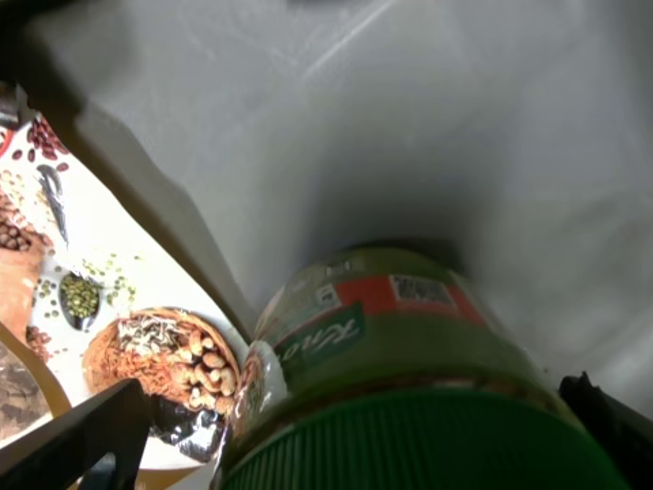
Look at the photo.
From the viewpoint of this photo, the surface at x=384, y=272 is 93 millimeters away.
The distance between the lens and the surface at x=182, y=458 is 114 millimeters.
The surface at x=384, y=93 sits 107 millimeters from the camera.
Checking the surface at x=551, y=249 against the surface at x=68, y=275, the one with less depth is the surface at x=68, y=275.
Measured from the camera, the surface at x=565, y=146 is 110 millimeters away.
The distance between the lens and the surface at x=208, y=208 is 114 millimeters.
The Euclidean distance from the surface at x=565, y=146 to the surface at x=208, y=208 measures 93 millimeters.
